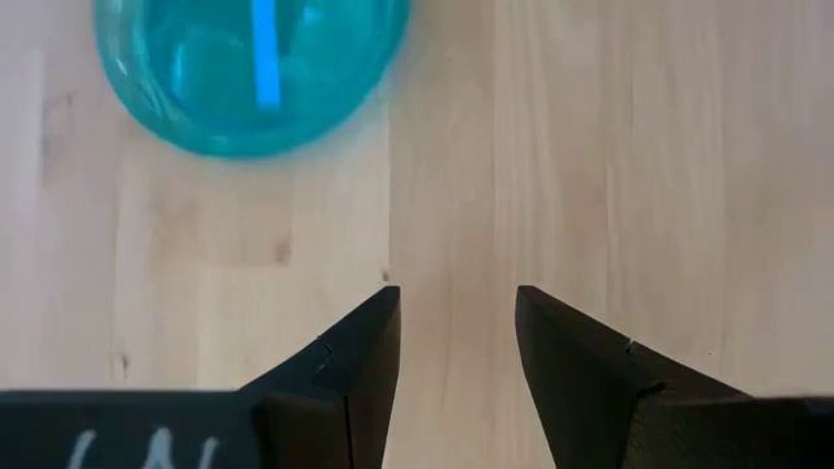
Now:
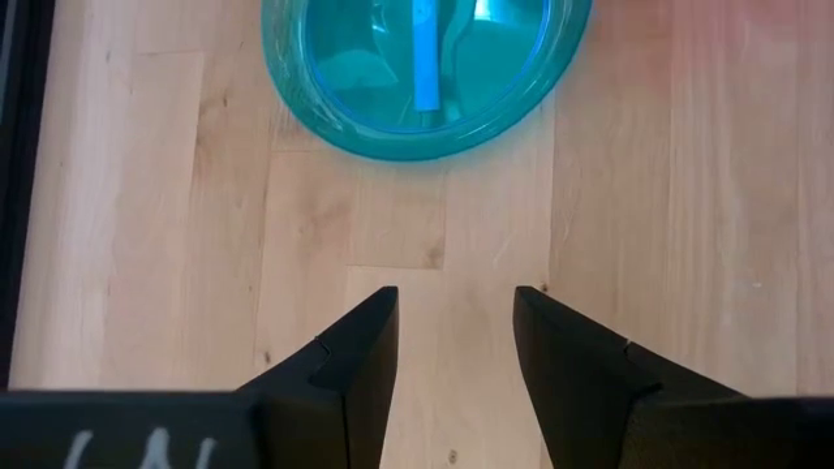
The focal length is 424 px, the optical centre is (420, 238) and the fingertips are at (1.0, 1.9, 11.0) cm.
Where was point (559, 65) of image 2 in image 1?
[387, 55]
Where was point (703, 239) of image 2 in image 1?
[526, 222]
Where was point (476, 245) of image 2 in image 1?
[321, 240]
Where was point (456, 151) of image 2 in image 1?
[298, 146]
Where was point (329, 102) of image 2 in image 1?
[171, 101]
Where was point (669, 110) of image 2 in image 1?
[492, 102]
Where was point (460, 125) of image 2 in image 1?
[300, 121]
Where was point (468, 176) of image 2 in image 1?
[310, 171]
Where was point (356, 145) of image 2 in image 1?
[200, 144]
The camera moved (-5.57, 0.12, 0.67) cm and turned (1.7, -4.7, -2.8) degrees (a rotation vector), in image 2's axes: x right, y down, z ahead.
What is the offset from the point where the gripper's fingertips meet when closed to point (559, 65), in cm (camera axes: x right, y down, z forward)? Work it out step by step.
Match in image 1: (387, 55)
Lens distortion: small
With the camera's turn undone = (387, 55) rotated by (-1.7, 4.7, 2.8) degrees = (431, 70)
Shift in x = 431 - 559 = -128 px
Pixels from centre = 431 - 420 = 11 px
Depth = (focal length * move right - pixels from centre * move ahead) / shift = (424 * (-5.57) - 11 * 0.67) / (-128) = (-2361.68 - 7.37) / (-128) = -2369.05 / (-128) = 18.5 cm
Right of the camera = (x - centre x) * depth / focal length = (559 - 420) * 18.5 / 424 = 6.1 cm
Down from the camera = (y - centre y) * depth / focal length = (65 - 238) * 18.5 / 424 = -7.5 cm
From the fingertips = (right, down, depth) - fingertips = (6.1, -7.5, 18.5) - (1.0, 1.9, 11.0) = (5.1, -9.4, 7.5) cm
Is that point where the fingertips would close? no
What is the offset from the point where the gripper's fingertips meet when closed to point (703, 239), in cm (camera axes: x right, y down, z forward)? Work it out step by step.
Match in image 1: (526, 222)
Lens distortion: small
With the camera's turn undone = (526, 222) rotated by (-1.7, 4.7, 2.8) degrees = (564, 241)
Shift in x = 564 - 703 = -139 px
Pixels from centre = 564 - 420 = 144 px
Depth = (focal length * move right - pixels from centre * move ahead) / shift = (424 * (-5.57) - 144 * 0.67) / (-139) = (-2361.68 - 96.48) / (-139) = -2458.16 / (-139) = 17.7 cm
Right of the camera ≈ 12.0 cm
Down from the camera ≈ 0.0 cm
From the fingertips = (right, down, depth) - fingertips = (12.0, 0.0, 17.7) - (1.0, 1.9, 11.0) = (11.0, -1.9, 6.7) cm
Is that point where the fingertips would close? no
